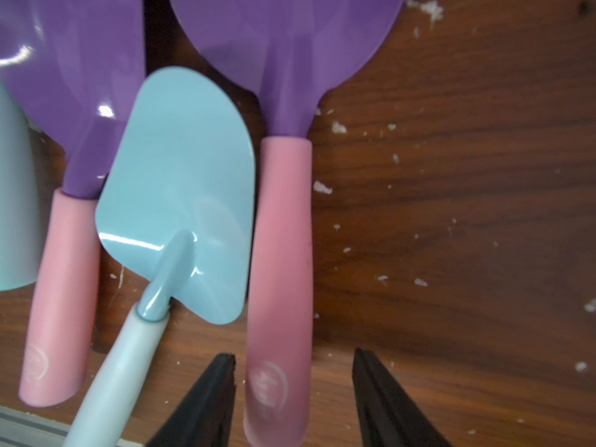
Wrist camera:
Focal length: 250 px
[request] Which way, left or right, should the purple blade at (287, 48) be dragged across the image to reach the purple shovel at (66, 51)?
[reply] Left
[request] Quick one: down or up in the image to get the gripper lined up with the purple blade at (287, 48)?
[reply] Up
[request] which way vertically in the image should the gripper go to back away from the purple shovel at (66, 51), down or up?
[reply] Down
